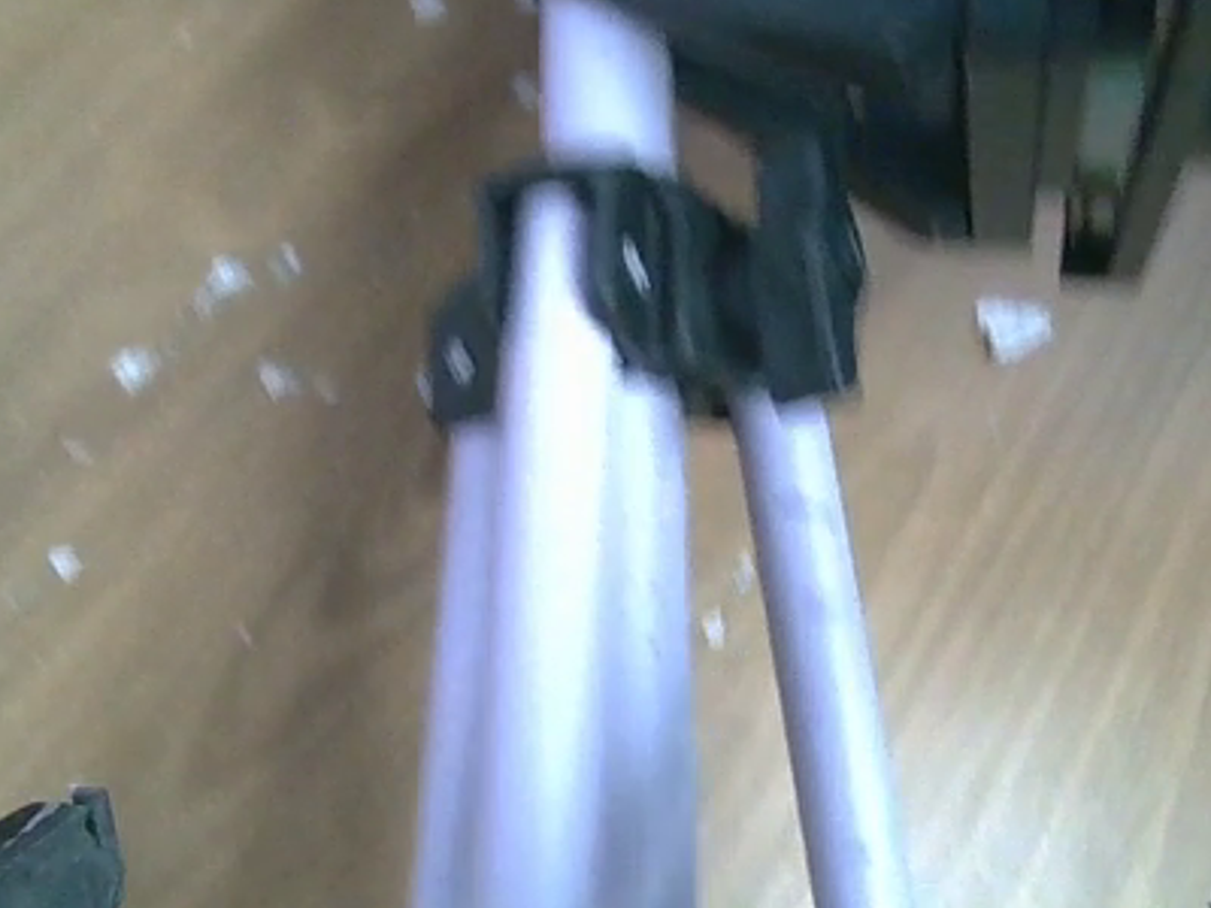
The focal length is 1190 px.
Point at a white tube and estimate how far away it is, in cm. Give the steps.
Pixel: (831, 712)
Opposite edges: (797, 785), (887, 770)
Size in the image = sqrt((887 - 797)**2 + (785 - 770)**2) = 91 px
Actual size ~ 1.1 cm
Depth = focal length * actual size / size in the image = 1190 * 1.1 / 91 = 14.4 cm
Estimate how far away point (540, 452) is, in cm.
13.5
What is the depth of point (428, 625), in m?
0.22
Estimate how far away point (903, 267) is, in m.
0.26
